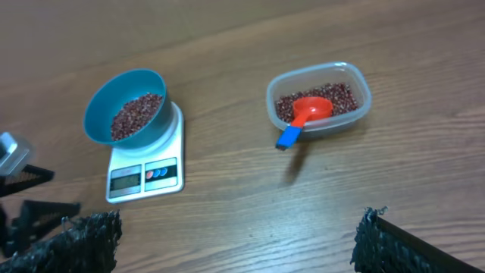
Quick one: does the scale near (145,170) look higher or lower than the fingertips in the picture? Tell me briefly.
In the picture, the scale near (145,170) appears higher than the fingertips.

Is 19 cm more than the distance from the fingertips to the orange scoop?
no

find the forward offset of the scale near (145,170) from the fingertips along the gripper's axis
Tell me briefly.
32.2 cm ahead.

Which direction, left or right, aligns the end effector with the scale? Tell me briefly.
Left!

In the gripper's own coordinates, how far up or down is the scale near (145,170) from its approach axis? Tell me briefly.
The gripper should go 18.1 cm down.

